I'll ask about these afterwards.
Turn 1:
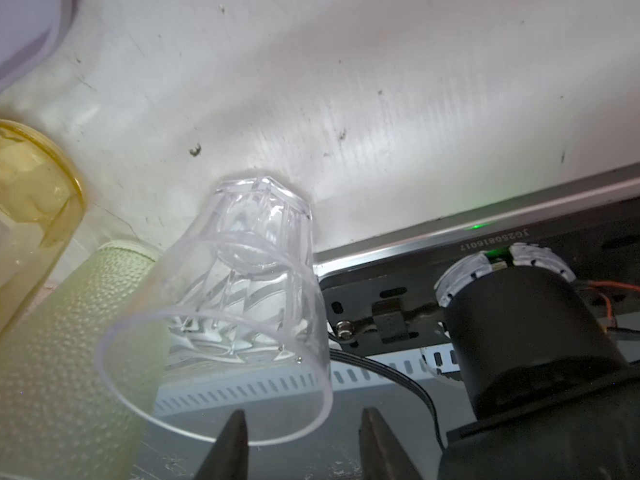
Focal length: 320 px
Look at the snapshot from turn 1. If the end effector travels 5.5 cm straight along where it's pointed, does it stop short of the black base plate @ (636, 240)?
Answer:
yes
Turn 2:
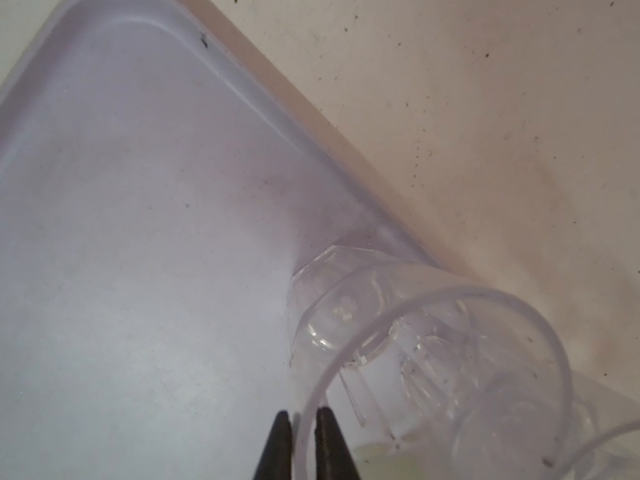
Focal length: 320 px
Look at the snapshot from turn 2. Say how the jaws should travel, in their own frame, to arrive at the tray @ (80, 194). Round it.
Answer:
left by 9 cm, up by 4 cm and forward by 7 cm
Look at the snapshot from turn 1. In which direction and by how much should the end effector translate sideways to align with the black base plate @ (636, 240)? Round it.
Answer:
right by 16 cm
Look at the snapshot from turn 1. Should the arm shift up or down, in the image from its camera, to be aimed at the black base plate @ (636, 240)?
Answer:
up
